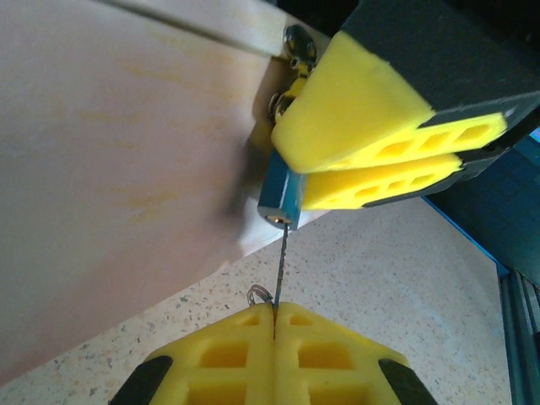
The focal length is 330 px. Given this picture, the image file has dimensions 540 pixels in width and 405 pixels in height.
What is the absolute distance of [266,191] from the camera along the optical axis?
0.311 feet

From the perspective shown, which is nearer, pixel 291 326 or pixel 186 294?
pixel 291 326

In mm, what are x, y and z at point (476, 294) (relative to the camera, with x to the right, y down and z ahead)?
(288, 130, 454)

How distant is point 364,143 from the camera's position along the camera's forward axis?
84mm

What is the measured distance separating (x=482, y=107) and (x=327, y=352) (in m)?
0.070

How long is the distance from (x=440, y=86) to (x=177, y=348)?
8.8 centimetres

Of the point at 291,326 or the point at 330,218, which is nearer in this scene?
the point at 291,326

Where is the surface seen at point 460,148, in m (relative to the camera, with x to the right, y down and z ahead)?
(0.058, -0.016, 0.100)

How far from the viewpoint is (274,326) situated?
77 mm

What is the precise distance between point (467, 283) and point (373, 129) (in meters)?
0.480

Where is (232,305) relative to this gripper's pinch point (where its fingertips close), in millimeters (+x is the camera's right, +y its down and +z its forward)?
(-26, 35, 125)

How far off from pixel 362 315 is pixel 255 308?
8.97 inches

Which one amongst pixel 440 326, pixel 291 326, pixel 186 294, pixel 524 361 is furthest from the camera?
pixel 524 361

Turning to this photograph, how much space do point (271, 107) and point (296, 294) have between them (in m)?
0.187

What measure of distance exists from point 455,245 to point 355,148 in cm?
56.2

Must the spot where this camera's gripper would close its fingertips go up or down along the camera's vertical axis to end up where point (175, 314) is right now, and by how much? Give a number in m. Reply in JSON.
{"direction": "down", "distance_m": 0.032}

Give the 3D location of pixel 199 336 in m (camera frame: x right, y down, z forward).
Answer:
(-0.016, 0.030, 0.072)

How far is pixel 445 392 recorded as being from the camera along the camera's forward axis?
27.0 cm

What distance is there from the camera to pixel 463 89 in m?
0.082

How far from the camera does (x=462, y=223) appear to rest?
68.3cm

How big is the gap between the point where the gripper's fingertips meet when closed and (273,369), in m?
0.032

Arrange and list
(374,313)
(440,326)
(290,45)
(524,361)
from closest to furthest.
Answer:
(290,45) → (374,313) → (440,326) → (524,361)

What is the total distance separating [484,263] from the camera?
576mm

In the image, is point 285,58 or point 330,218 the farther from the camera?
point 330,218

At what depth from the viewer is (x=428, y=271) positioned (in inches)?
16.69

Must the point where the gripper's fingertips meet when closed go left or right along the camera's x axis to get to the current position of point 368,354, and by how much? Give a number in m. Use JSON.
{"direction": "right", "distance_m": 0.018}

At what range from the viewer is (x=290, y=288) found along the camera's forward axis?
0.856ft
